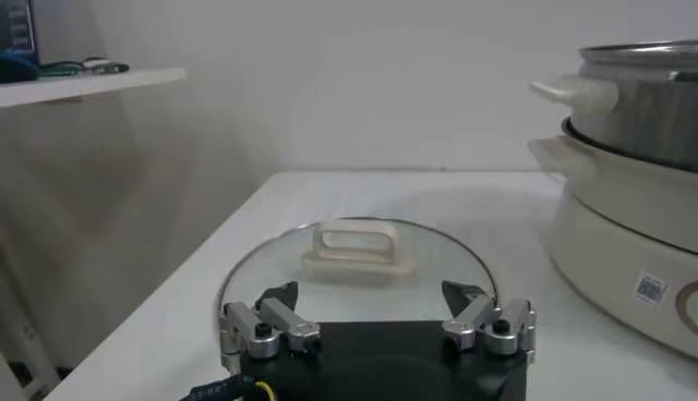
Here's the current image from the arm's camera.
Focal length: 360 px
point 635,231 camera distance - 278 millimetres
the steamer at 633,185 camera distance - 267 millimetres
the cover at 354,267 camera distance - 363 millimetres
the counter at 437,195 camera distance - 582 millimetres
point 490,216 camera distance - 509 millimetres
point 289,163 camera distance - 736 millimetres
